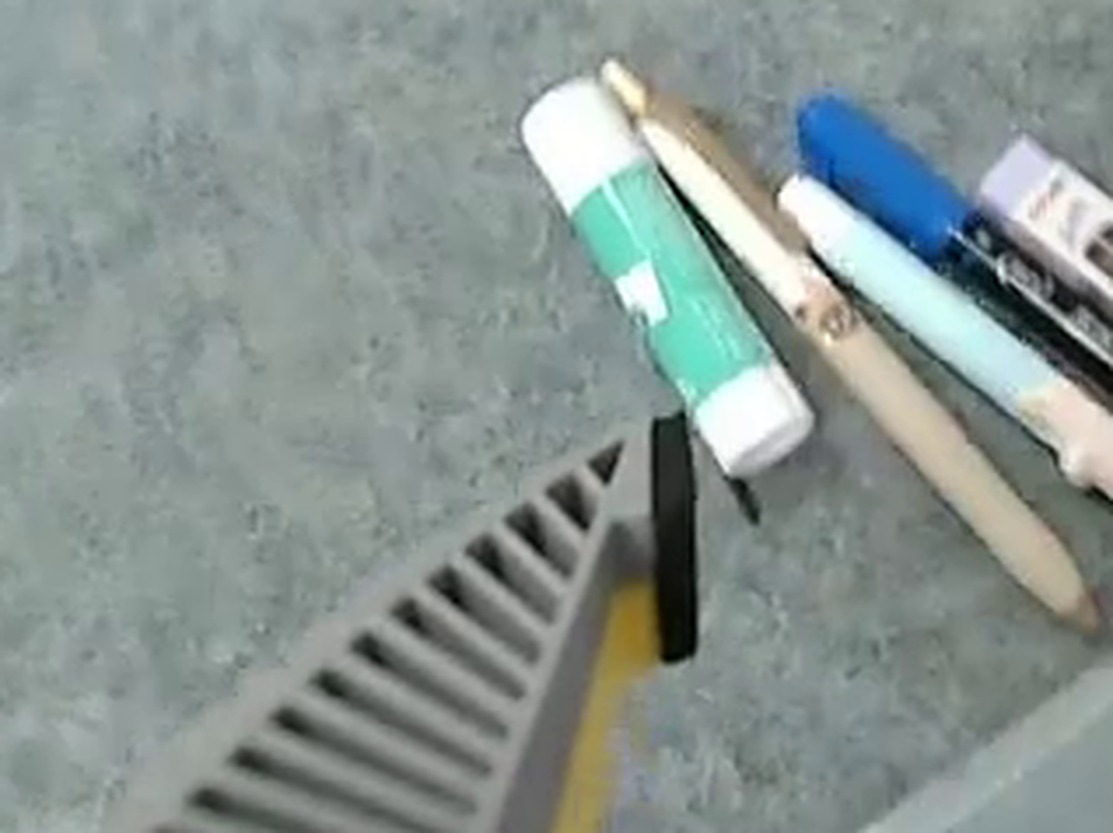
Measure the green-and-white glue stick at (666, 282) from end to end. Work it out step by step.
Actual size ≈ 8.8 cm
Edges: (547, 92), (776, 457)
Size in the image = √((776 - 547)² + (457 - 92)²) = 431 px
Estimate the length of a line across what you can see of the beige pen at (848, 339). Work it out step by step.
Actual size ≈ 14.9 cm
Edges: (609, 59), (1095, 629)
Size in the image = √((1095 - 609)² + (629 - 59)²) = 749 px
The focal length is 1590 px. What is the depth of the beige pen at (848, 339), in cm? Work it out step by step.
Distance from the camera = focal length × actual size / size in the image = 1590 × 14.9 / 749 = 31.6 cm
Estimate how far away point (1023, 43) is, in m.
0.345
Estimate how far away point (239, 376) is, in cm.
31.0
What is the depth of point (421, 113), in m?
0.335
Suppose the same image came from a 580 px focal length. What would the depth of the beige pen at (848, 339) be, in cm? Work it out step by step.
Distance from the camera = focal length × actual size / size in the image = 580 × 14.9 / 749 = 11.5 cm
